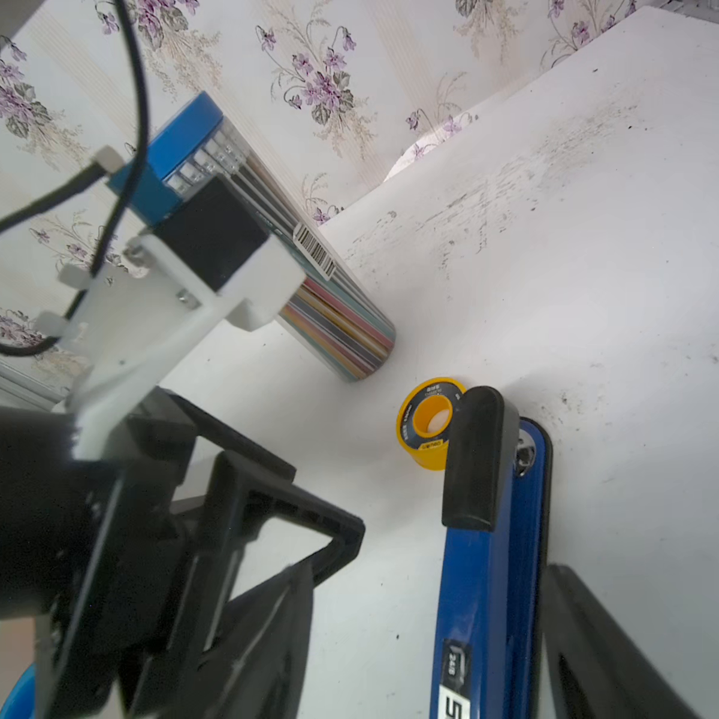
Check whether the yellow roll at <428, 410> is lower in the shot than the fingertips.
no
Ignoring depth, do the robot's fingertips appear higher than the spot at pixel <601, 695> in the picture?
yes
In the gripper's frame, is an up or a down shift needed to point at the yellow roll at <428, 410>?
down
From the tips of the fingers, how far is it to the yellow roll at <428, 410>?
around 0.177 m
